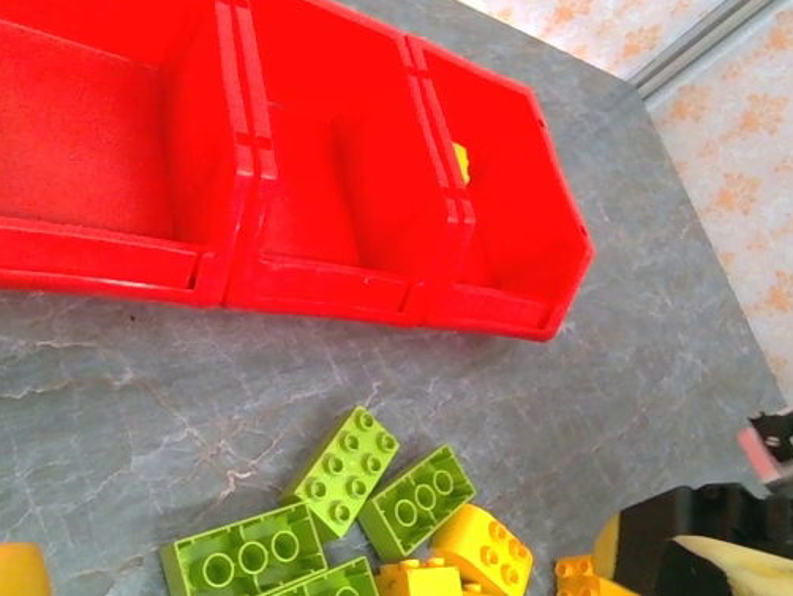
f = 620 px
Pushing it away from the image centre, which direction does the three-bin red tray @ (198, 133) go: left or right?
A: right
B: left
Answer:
B
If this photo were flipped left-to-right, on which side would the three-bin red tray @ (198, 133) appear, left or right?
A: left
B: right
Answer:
B
